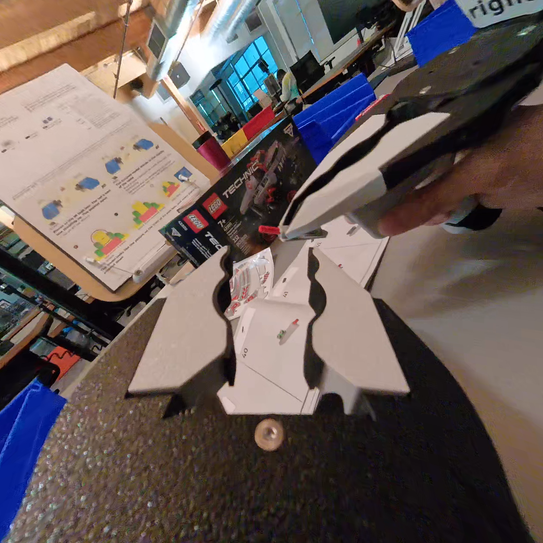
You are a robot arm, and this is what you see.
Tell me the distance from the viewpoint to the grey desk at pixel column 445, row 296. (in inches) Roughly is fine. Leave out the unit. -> 7
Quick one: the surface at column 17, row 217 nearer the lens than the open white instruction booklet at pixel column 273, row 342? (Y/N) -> N
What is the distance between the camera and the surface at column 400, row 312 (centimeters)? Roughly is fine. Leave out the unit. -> 19
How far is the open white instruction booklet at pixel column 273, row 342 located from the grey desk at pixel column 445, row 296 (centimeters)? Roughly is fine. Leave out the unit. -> 15
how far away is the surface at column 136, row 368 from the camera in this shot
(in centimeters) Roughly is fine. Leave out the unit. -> 7
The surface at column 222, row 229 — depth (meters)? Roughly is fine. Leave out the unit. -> 0.37
